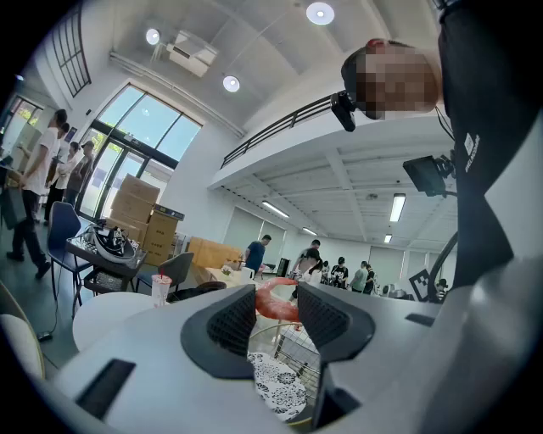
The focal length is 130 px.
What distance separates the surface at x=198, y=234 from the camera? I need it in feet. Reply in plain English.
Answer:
Roughly 12.1 ft.
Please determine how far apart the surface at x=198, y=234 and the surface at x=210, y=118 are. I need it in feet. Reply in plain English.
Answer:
Around 13.4 ft.
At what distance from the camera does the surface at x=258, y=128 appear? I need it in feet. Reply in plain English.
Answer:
About 11.4 ft.
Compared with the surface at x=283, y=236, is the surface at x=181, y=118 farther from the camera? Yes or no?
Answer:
no
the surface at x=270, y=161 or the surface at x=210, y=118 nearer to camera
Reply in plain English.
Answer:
the surface at x=270, y=161
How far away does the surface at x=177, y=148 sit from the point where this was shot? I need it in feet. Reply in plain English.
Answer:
Approximately 10.6 ft.
